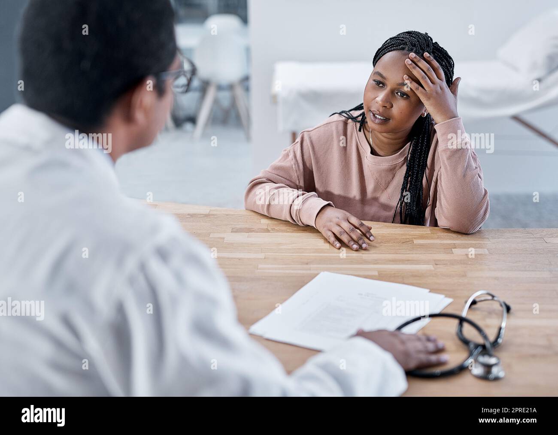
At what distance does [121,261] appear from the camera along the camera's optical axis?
515mm

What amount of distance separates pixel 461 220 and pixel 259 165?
2247 millimetres

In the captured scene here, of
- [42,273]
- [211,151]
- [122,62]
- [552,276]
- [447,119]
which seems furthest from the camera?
[211,151]

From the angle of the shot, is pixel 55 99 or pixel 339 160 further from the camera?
pixel 339 160

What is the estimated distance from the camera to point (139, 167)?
4.10 meters

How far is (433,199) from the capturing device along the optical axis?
1.52 meters

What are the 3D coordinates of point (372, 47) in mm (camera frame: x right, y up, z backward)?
(532, 967, -3342)

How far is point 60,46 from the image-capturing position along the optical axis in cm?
59

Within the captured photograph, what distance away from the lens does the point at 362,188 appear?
1560 mm

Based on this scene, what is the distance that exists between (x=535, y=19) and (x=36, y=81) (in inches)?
119

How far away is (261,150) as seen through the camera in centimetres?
345

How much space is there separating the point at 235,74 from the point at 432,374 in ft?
13.7

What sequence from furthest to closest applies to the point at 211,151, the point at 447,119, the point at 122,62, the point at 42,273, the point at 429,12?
the point at 211,151 > the point at 429,12 > the point at 447,119 > the point at 122,62 > the point at 42,273

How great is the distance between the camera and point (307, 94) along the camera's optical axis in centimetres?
274

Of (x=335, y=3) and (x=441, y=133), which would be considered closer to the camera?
(x=441, y=133)

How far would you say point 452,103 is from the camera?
4.61 feet

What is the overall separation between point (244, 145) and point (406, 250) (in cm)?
349

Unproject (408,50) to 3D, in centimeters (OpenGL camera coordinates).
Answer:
(31, 40, -140)

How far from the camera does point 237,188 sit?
11.9 feet

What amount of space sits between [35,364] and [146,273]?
14 cm

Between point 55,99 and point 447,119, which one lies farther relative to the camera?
point 447,119

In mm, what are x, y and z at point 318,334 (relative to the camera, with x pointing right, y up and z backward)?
(60, -177, -889)
